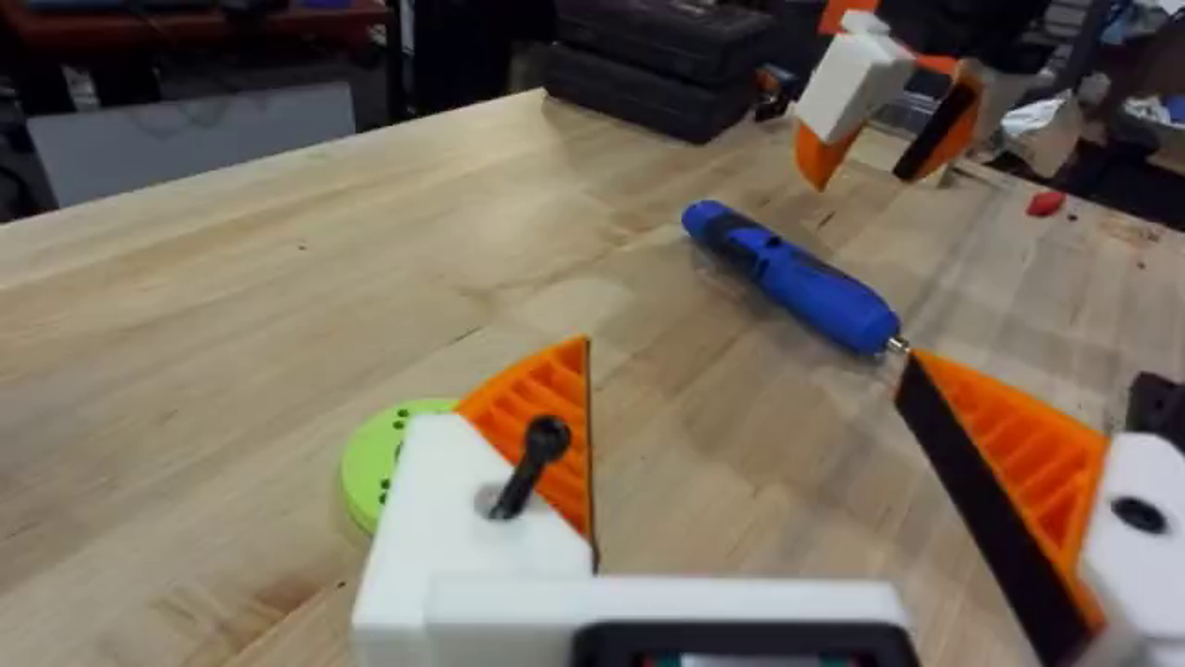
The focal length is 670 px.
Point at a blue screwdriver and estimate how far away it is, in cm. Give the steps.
Position in the image: (834, 302)
Edges: (780, 305), (813, 255)
Apparent span = sqrt((813 - 780)**2 + (305 - 255)**2) = 60 px
True span ~ 4.5 cm
Distance from the camera = focal length * true span / apparent span = 670 * 4.5 / 60 = 50.2 cm
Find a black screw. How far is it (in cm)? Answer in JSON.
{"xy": [1137, 512], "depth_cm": 11.3}
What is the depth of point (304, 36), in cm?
144.1
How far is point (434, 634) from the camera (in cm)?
11.7
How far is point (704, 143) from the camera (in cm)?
79.8
